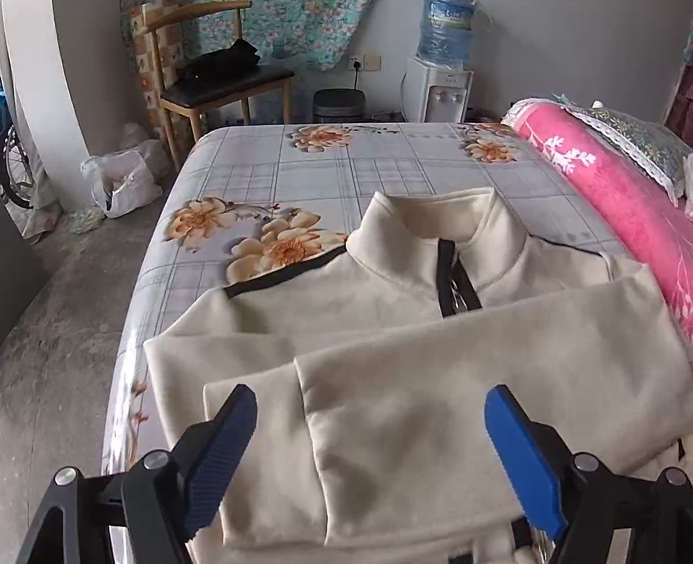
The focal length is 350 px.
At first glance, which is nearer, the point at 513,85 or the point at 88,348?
the point at 88,348

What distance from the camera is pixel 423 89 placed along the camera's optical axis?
4.688ft

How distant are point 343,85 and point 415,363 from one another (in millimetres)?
1680

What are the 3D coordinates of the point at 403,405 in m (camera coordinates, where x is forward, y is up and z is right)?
(0.206, -0.077, 0.036)

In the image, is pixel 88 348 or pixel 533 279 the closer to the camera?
pixel 533 279

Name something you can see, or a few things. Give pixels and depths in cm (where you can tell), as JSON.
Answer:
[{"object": "pink blanket", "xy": [650, 238], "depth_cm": 35.3}, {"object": "wooden chair", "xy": [234, 86], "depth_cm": 91.9}, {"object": "cream jacket", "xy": [423, 374], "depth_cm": 21.5}, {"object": "bed", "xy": [395, 170], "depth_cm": 45.2}, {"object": "water dispenser", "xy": [440, 63]}]

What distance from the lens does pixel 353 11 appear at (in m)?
1.247

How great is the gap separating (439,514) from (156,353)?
0.779 ft

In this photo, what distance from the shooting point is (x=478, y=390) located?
0.204m

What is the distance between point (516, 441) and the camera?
79mm

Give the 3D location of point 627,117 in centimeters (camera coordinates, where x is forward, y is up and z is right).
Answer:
(50.5, 37.4, 59.9)

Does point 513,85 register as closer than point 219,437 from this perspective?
No

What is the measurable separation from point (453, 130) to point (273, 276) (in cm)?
44.6

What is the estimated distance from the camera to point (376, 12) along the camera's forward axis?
1.287 m

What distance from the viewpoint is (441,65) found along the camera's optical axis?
133.7 cm

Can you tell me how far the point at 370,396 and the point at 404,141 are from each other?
434 mm

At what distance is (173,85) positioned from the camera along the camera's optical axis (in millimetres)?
1005

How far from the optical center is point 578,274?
310 millimetres
